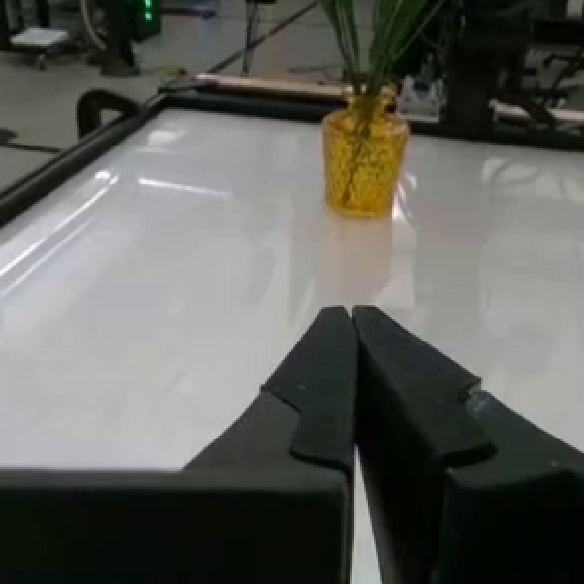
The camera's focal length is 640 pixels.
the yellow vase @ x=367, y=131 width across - 66 millimetres
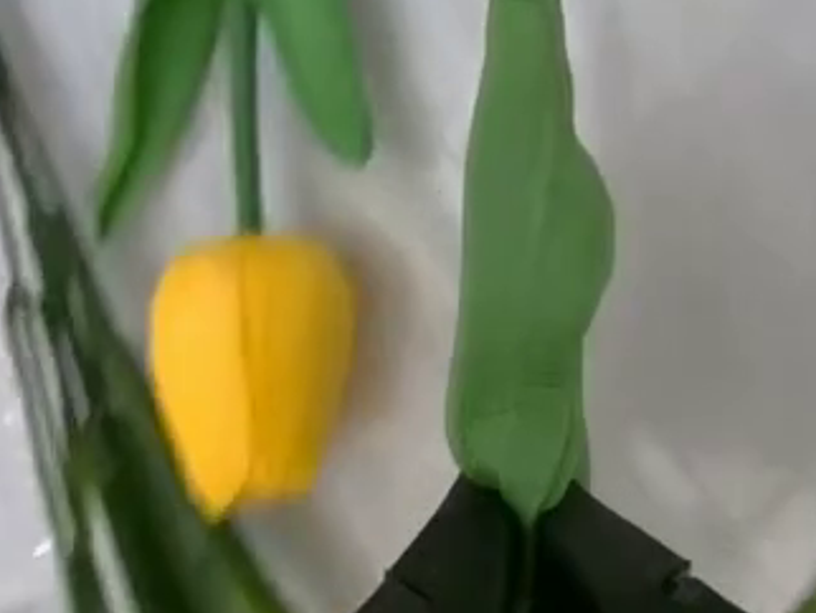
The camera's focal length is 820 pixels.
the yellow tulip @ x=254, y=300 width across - 33 millimetres
